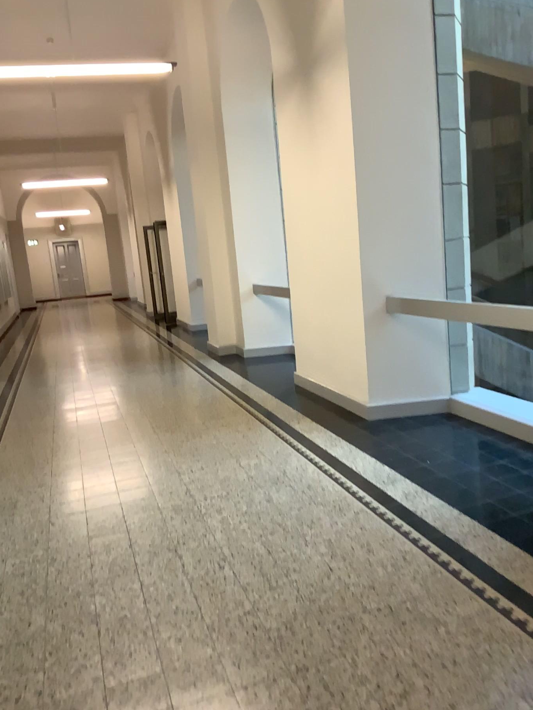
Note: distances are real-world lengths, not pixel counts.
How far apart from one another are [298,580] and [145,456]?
2.10 metres

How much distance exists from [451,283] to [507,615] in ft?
9.58

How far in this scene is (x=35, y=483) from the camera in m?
4.23

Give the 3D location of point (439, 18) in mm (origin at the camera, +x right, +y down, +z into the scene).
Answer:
(1221, -2377, 4417)

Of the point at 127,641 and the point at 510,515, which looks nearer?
the point at 127,641

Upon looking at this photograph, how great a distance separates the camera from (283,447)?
176 inches

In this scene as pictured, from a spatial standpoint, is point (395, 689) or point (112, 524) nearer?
point (395, 689)

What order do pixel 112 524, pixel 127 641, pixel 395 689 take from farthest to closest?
pixel 112 524, pixel 127 641, pixel 395 689

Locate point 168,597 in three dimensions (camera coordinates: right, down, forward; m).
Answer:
(-0.41, 1.03, 2.65)

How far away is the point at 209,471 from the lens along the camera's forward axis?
13.5ft

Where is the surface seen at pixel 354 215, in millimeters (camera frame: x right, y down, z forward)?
(653, -1040, 4669)

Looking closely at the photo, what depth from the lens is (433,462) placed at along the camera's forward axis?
3910mm

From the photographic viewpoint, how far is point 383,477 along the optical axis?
3759mm

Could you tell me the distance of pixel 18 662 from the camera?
232cm

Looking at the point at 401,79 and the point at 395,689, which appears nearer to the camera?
the point at 395,689

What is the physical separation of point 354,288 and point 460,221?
3.10ft

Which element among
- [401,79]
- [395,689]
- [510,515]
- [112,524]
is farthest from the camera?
[401,79]

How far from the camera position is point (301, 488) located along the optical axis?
3696 mm

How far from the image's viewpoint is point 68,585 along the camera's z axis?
9.32 feet

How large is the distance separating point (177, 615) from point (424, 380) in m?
2.99

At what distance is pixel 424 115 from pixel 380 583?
337 centimetres

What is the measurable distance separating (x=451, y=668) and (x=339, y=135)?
385cm

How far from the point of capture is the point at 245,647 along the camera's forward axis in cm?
228
